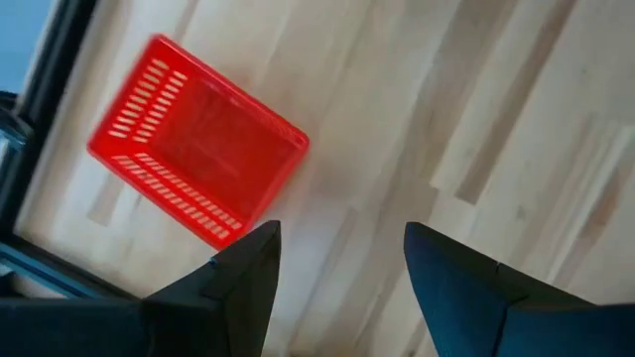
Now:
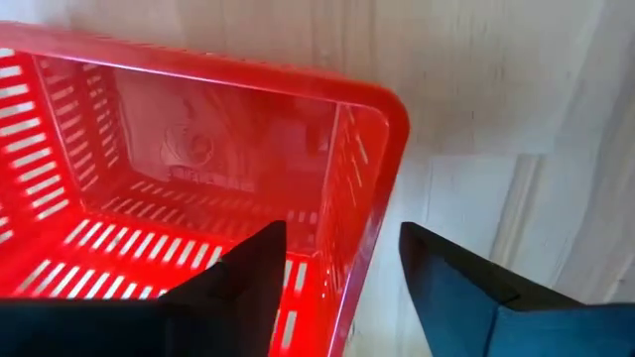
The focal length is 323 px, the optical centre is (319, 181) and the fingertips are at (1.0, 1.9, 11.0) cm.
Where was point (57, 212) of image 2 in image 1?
[140, 142]
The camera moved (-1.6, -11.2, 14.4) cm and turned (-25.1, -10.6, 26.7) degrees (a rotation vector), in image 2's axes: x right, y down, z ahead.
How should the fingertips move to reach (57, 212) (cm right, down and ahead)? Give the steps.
Match in image 1: (140, 142)
Lens distortion: small
Corrected for the turn = (140, 142) rotated by (25.1, 10.6, -26.7) degrees = (166, 75)
Shift in y = 75 - 212 = -137 px
Pixels from centre = 75 - 181 = -106 px
Depth = (focal length · move down - pixels from centre · move ahead) / shift = (323 · (-11.2) - (-106) · 14.4) / (-137) = (-3617.6 - (-1526.4)) / (-137) = -2091.2 / (-137) = 15.3 cm
Right of the camera ≈ -12.7 cm
Down from the camera ≈ 1.5 cm
Offset = (right, down, depth) - fingertips = (-12.7, 1.5, 15.3) - (1.0, 1.9, 11.0) = (-13.7, -0.4, 4.3) cm
Between the fingers? no
